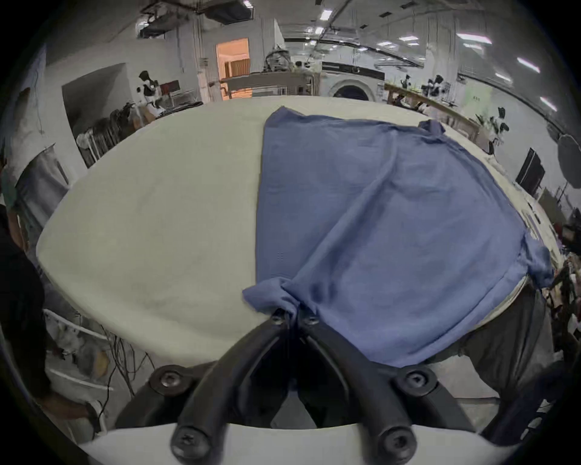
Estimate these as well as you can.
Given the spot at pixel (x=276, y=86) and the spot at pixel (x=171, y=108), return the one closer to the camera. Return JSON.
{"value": "spot at pixel (x=276, y=86)"}
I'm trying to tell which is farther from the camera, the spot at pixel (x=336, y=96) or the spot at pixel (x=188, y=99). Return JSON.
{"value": "spot at pixel (x=188, y=99)"}
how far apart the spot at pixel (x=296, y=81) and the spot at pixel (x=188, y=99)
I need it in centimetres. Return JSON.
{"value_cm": 484}
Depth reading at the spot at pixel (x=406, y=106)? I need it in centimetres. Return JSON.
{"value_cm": 403}
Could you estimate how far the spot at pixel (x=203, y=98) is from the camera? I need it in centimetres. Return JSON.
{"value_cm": 400}
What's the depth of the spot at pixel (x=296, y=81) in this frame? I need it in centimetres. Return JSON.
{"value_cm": 118}
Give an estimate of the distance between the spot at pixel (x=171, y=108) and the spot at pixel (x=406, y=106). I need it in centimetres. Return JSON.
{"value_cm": 756}
